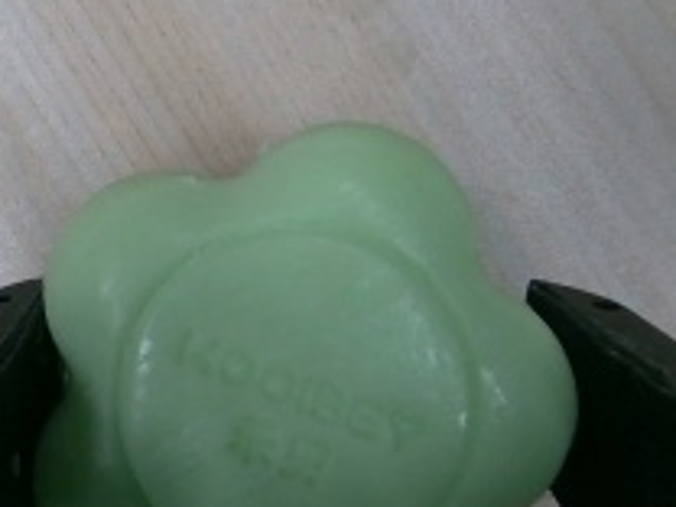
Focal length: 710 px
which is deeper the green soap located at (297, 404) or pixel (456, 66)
pixel (456, 66)
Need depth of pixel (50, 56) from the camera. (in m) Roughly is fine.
0.10
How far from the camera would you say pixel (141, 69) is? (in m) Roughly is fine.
0.10
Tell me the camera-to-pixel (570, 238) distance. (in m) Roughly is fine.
0.12
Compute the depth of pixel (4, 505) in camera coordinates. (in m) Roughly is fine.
0.06
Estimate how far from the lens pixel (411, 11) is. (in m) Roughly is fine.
0.11
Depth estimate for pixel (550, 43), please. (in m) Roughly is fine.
0.11
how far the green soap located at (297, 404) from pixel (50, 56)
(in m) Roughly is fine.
0.07
